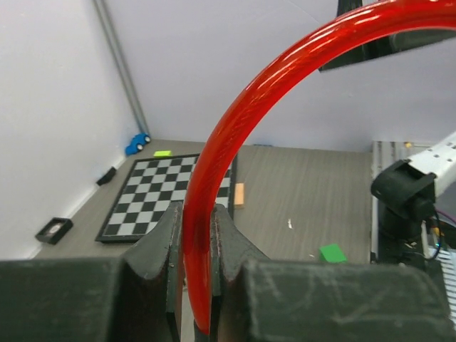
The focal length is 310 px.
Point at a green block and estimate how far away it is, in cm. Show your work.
Pixel: (332, 254)
Edges: (320, 253), (343, 253)
Apparent size = 343 - 320 = 23 px
True size ≈ 3.8 cm
Distance = focal length × true size / apparent size = 310 × 3.8 / 23 = 51.2 cm
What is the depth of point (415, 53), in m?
0.645
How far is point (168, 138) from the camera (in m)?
1.082
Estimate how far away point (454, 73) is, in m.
0.639
